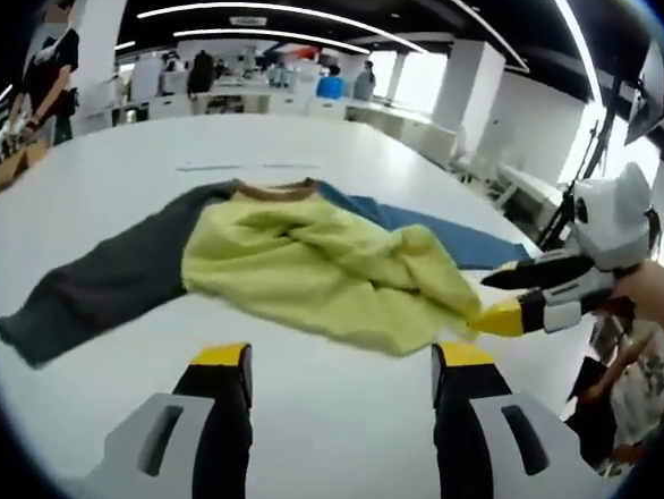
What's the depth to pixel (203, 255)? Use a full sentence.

The distance between the camera and pixel (203, 255) comes out to 8.1 inches.

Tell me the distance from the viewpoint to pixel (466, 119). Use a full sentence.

As far as I can tell, pixel (466, 119) is 125.6 inches from the camera.

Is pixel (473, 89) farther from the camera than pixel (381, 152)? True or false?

true

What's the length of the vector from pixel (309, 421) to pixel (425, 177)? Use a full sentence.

Taking depth into account, pixel (309, 421) and pixel (425, 177) are 23.2 inches apart.

